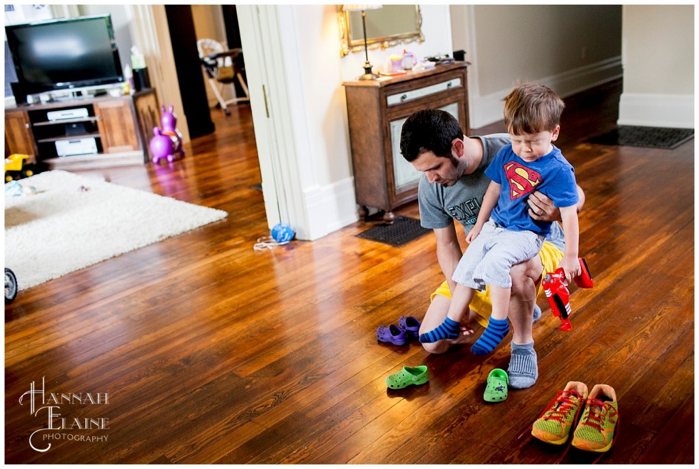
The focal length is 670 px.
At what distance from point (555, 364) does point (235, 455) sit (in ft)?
3.58

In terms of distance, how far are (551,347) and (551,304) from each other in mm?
349

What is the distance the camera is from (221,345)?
2678 mm

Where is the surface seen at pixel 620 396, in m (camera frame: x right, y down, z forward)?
(0.83, 0.49, 2.05)

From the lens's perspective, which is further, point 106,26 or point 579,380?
point 106,26

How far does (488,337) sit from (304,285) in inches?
48.9

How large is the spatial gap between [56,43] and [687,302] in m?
5.99

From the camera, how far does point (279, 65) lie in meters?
3.54

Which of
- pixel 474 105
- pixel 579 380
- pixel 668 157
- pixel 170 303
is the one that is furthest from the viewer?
pixel 474 105

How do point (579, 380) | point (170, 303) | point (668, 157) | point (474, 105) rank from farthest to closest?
point (474, 105) > point (668, 157) > point (170, 303) > point (579, 380)

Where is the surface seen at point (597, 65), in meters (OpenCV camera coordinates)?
(2.84, -1.94, 7.67)

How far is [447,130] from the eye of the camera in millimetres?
2086

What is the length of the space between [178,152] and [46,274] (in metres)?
2.99

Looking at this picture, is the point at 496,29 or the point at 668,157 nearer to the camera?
the point at 668,157

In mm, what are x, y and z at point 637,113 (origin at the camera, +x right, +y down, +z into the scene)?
(2414, -1014, 5629)

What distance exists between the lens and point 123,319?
9.98 feet

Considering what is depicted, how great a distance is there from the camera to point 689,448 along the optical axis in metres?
1.78

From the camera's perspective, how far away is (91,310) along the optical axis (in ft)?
10.4

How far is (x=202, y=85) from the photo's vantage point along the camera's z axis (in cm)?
749

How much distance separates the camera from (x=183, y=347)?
2689 millimetres

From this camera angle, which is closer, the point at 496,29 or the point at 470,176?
the point at 470,176

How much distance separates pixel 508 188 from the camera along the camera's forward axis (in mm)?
2156

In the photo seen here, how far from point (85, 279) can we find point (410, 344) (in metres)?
1.96
